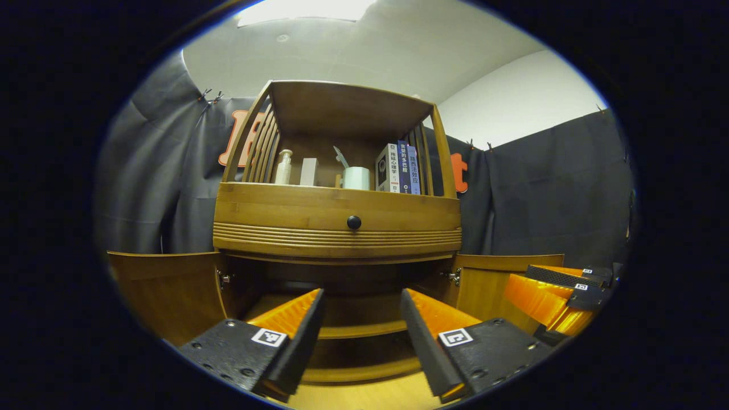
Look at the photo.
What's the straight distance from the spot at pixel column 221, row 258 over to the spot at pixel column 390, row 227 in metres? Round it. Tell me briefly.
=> Close to 0.34 metres.
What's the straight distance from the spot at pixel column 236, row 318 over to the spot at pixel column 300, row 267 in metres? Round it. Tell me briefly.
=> Close to 0.33 metres.
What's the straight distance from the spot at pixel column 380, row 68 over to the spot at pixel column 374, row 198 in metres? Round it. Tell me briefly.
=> Close to 1.86 metres.
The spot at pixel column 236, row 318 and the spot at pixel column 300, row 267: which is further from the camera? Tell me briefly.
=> the spot at pixel column 300, row 267
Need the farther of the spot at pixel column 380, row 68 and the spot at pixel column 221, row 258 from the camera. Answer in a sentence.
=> The farther one is the spot at pixel column 380, row 68.
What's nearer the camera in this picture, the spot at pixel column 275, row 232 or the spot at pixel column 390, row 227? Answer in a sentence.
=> That's the spot at pixel column 275, row 232.
